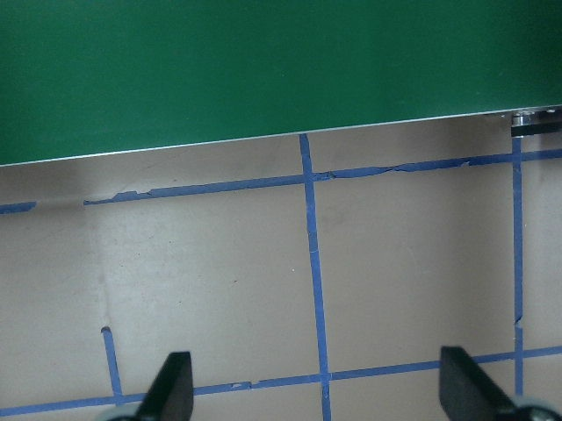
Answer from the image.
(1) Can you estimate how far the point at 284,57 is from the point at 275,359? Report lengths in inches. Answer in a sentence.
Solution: Measured point to point, the point at 275,359 and the point at 284,57 are 13.3in apart.
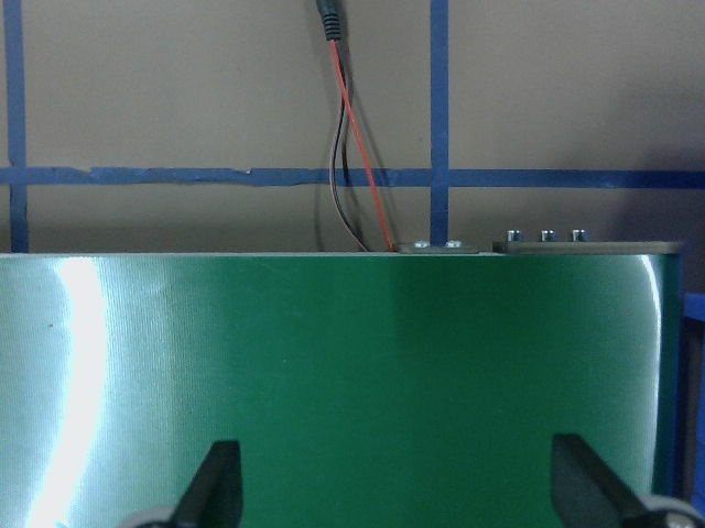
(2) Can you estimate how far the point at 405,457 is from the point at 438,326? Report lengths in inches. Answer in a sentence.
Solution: Measured point to point, the point at 438,326 and the point at 405,457 are 2.4in apart.
